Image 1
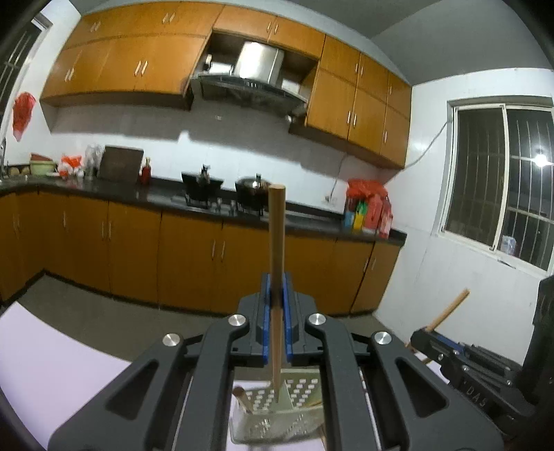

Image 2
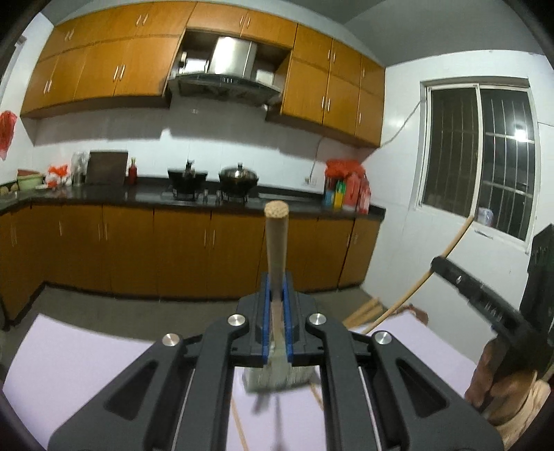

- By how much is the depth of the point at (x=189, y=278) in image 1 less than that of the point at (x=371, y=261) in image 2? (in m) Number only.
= 0.73
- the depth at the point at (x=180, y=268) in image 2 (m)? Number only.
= 1.35
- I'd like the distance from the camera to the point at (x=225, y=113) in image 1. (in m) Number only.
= 1.61
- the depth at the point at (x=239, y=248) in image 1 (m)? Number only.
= 1.32
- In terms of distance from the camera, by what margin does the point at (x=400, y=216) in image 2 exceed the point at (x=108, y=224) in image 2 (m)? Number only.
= 0.65
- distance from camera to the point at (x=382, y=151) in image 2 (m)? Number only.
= 1.90
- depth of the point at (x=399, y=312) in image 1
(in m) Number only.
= 1.59
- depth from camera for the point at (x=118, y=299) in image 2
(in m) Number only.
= 1.21
